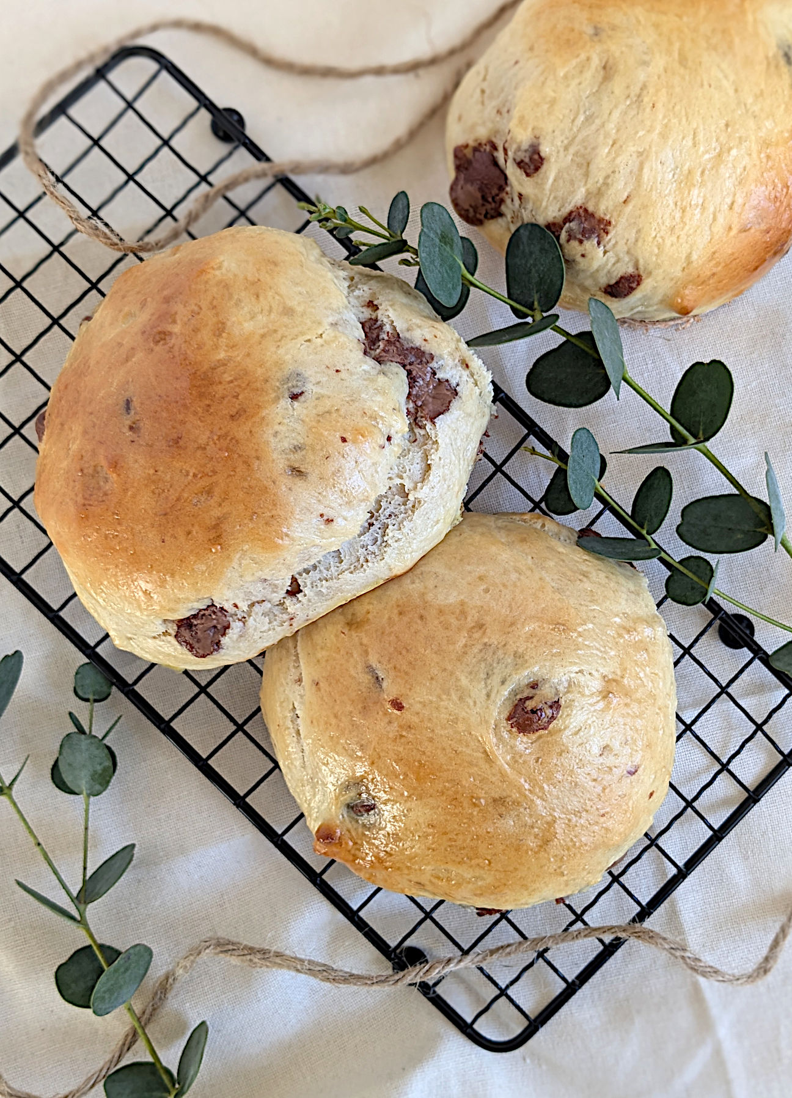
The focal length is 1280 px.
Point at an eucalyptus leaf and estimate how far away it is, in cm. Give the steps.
Position in the image: (440, 254)
Opposite edges: (432, 202), (449, 307)
Size in the image = sqrt((449 - 432)**2 + (307 - 202)**2) = 106 px
Actual size ~ 2.4 cm
Depth = focal length * actual size / size in the image = 1280 * 2.4 / 106 = 29.0 cm
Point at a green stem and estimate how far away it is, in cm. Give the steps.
Position in the image: (641, 394)
Opposite edges: (463, 269), (789, 539)
Size in the image = sqrt((789 - 463)**2 + (539 - 269)**2) = 423 px
Actual size ~ 9.9 cm
Depth = focal length * actual size / size in the image = 1280 * 9.9 / 423 = 30.0 cm
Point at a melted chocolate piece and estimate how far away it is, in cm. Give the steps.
Position in the image: (417, 371)
Opposite edges: (368, 320), (443, 412)
Size in the image = sqrt((443 - 368)**2 + (412 - 320)**2) = 119 px
Actual size ~ 2.7 cm
Depth = focal length * actual size / size in the image = 1280 * 2.7 / 119 = 29.0 cm
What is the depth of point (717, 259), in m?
0.31
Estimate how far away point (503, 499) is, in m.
0.35
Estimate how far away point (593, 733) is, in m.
0.29
